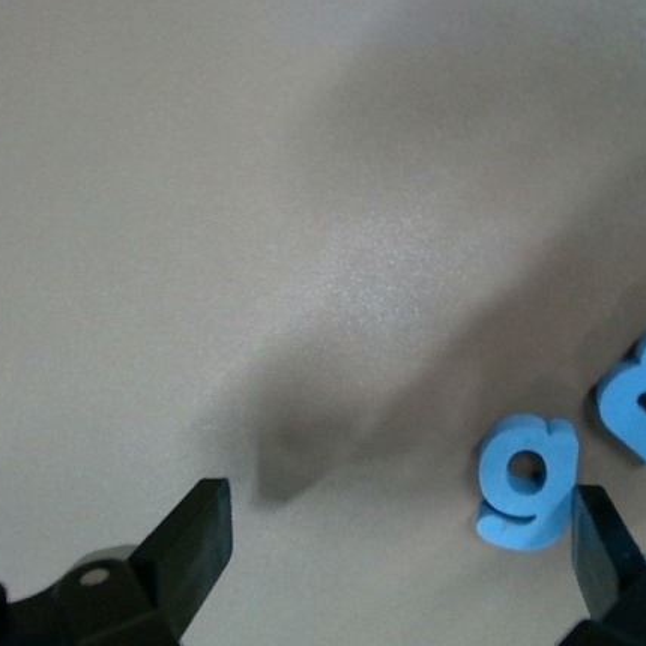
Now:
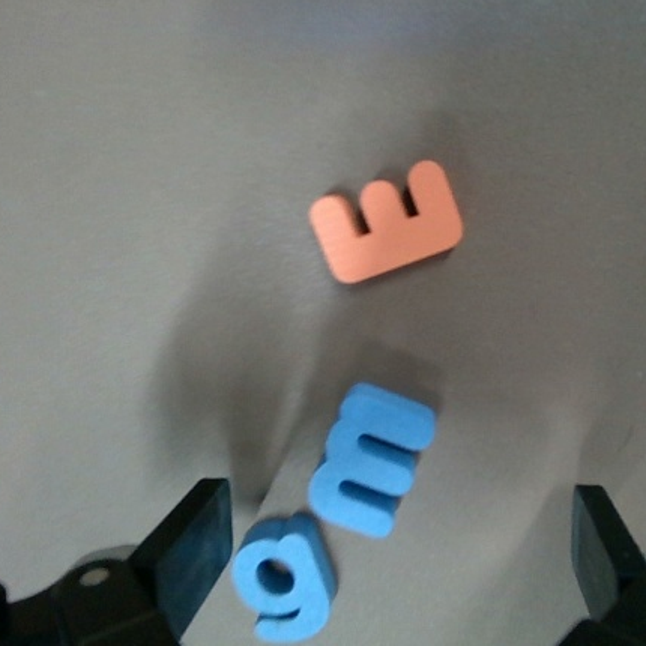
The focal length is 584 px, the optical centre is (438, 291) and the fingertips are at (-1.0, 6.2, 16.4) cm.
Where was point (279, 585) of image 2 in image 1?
[525, 483]
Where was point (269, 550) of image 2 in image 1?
[531, 442]
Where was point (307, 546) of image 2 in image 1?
[574, 448]
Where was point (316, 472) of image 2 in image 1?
[620, 373]
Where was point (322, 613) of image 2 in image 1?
[558, 527]
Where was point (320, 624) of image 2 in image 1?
[552, 538]
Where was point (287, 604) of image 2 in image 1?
[525, 506]
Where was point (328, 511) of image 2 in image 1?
[614, 419]
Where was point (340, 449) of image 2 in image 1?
out of view
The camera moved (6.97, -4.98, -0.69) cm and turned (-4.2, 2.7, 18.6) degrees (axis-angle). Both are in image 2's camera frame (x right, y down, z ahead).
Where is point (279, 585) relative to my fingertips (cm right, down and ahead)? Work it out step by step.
In image 1: (525, 483)
Lens distortion: small
Without the rotation = (525, 483) rotated by (4.2, -2.7, -18.6) degrees = (544, 404)
Shift in x = 544 − 279 = 265 px
Pixels from centre = 544 − 438 = 106 px
Depth = (focal length × move right − pixels from centre × move ahead) ÷ shift = (584 × 6.97 − 106 × (-0.69)) ÷ 265 = (4070.48 − (-73.14)) ÷ 265 = 4143.62 ÷ 265 = 15.6 cm
Right of the camera = (x − centre x) × depth ÷ focal length = (279 − 438) × 15.6 ÷ 584 = -4.2 cm
Down from the camera = (y − centre y) × depth ÷ focal length = (585 − 291) × 15.6 ÷ 584 = 7.9 cm
From the fingertips = (right, down, depth) − fingertips = (-4.2, 7.9, 15.6) − (-1.0, 6.2, 16.4) = (-3.2, 1.7, -0.8) cm
Would the fingertips close on that exact spot? maybe
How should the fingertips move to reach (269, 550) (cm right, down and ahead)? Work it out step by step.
In image 1: (531, 442)
Lens distortion: small
Without the rotation = (531, 442) rotated by (4.2, -2.7, -18.6) degrees = (538, 365)
Shift in x = 538 − 269 = 269 px
Pixels from centre = 538 − 438 = 100 px
Depth = (focal length × move right − pixels from centre × move ahead) ÷ shift = (584 × 6.97 − 100 × (-0.69)) ÷ 269 = (4070.48 − (-69)) ÷ 269 = 4139.48 ÷ 269 = 15.4 cm
Right of the camera = (x − centre x) × depth ÷ focal length = (269 − 438) × 15.4 ÷ 584 = -4.5 cm
Down from the camera = (y − centre y) × depth ÷ focal length = (550 − 291) × 15.4 ÷ 584 = 6.8 cm
From the fingertips = (right, down, depth) − fingertips = (-4.5, 6.8, 15.4) − (-1.0, 6.2, 16.4) = (-3.5, 0.6, -1.0) cm
Would the fingertips close on that exact spot? maybe
